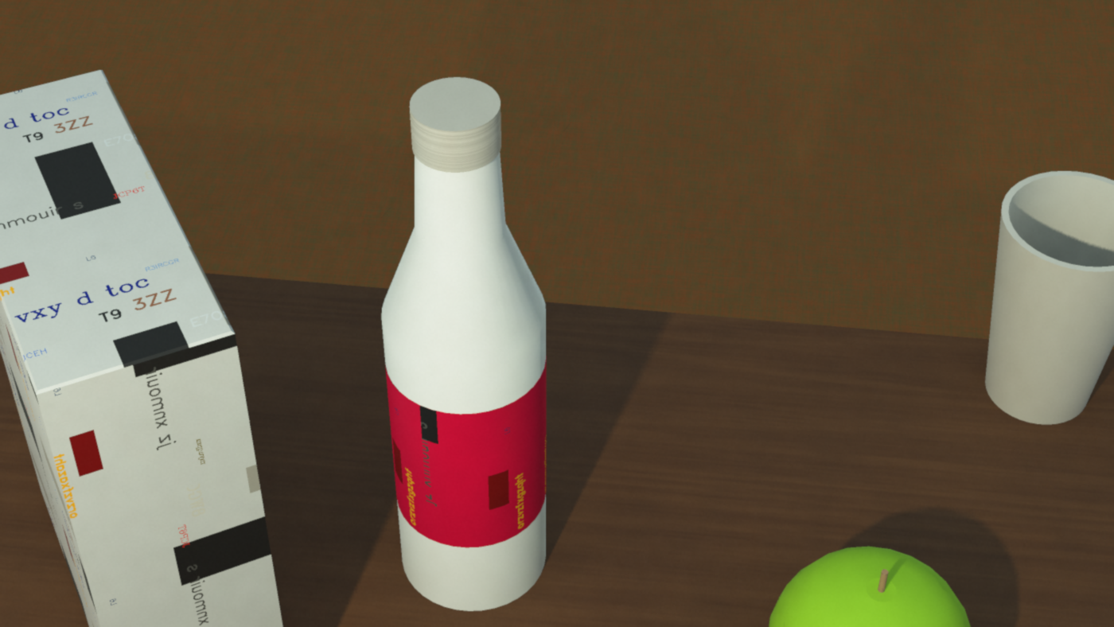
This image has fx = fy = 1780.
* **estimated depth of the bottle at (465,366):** 62.7cm
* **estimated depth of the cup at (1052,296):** 73.9cm
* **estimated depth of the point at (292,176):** 220.5cm
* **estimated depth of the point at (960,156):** 224.0cm
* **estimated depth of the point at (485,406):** 64.2cm
